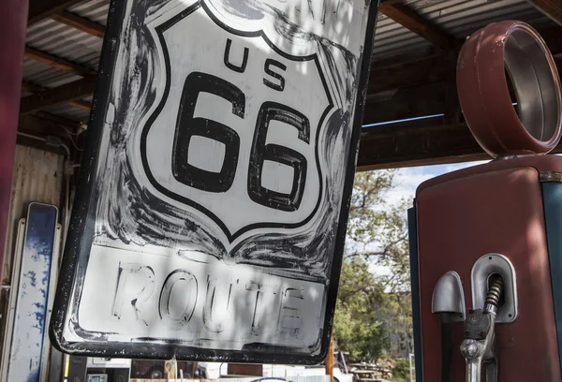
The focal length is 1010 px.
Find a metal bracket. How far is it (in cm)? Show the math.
Pixel: (482, 285)
Endpoints: (484, 255), (509, 322)
Apparent span = √((509 − 484)² + (322 − 255)²) = 72 px
True span ≈ 17.0 cm
Depth = focal length × true span / apparent span = 1010 × 17.0 / 72 = 238.5 cm
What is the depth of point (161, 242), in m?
2.132
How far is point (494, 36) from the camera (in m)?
2.578
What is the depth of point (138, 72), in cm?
210.5
